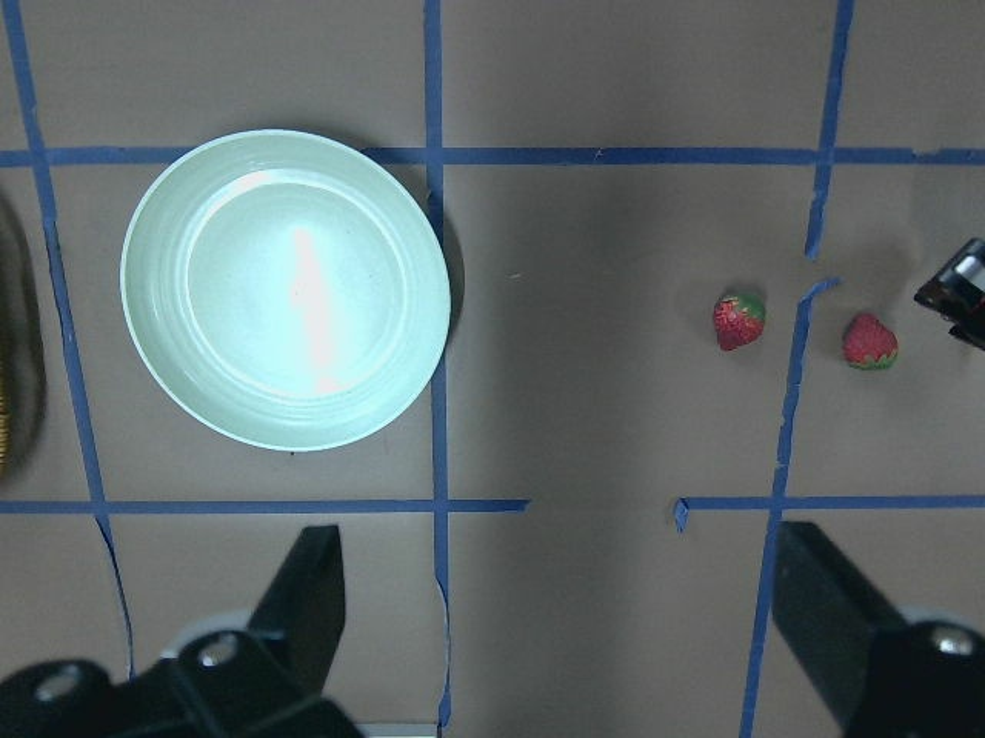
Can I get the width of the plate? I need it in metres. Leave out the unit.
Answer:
0.196
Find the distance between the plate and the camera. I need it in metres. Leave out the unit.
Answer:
0.451
